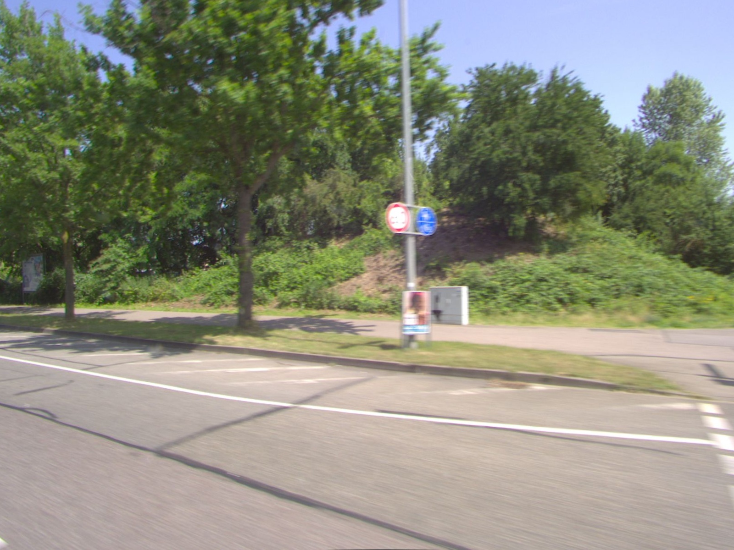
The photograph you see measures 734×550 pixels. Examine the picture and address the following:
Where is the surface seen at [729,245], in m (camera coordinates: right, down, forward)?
(18.39, -1.43, 22.29)

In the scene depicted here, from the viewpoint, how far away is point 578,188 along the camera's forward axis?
19.4m

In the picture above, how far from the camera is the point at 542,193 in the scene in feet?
62.6

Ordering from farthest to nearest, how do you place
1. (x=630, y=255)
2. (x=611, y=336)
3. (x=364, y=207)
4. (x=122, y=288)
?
(x=122, y=288), (x=364, y=207), (x=630, y=255), (x=611, y=336)

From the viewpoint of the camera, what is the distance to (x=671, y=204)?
96.0 ft

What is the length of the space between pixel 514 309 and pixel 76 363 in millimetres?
12929

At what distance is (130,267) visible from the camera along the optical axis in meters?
28.0

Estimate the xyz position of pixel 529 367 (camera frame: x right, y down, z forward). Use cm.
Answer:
(268, 147, 731)

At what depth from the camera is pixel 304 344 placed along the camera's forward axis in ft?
33.5

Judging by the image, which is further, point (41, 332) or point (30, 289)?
point (30, 289)

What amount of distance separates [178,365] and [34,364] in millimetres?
3061

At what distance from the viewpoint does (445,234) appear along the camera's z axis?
22.2m

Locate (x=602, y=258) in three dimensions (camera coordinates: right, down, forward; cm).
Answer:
(1005, -68, 1896)

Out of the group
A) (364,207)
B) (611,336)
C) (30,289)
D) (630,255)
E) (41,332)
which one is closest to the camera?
(611,336)

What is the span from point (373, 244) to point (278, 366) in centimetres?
1477

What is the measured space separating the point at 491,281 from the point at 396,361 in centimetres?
1008

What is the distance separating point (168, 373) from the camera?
7.97m

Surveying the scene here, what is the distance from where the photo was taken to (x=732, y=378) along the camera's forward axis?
22.6ft

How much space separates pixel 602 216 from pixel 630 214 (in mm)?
4248

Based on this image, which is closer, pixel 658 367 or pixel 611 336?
pixel 658 367

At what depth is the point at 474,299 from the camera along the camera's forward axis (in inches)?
653

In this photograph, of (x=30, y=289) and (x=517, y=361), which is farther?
(x=30, y=289)

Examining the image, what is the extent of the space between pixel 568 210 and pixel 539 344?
35.5ft
